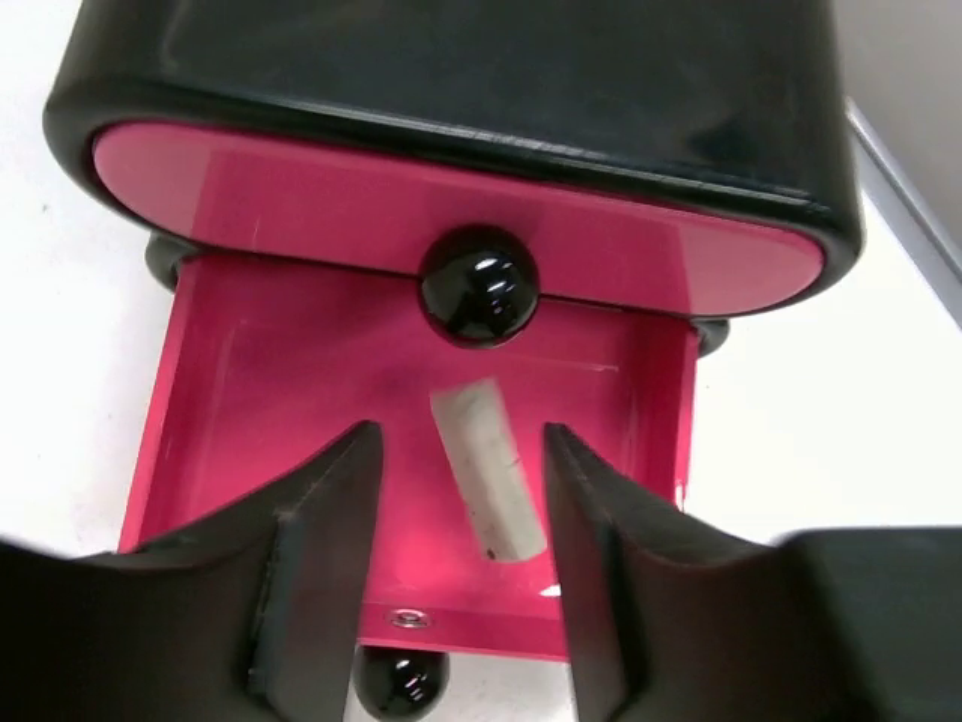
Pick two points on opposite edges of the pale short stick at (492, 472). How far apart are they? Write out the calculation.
Real size ~ 2.0 cm
Opposite edges: (458, 483), (521, 464)
Size in pixels = sqrt((521 - 458)**2 + (483 - 464)**2) = 66 px
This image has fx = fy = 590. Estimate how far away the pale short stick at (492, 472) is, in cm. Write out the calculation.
Distance = focal length * real size / size in pixels = 590 * 2.0 / 66 = 17.9 cm
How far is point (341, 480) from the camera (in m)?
0.11
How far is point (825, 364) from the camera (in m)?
0.33
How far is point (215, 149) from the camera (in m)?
0.12
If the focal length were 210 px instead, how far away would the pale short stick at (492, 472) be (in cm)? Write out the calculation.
Distance = focal length * real size / size in pixels = 210 * 2.0 / 66 = 6.4 cm
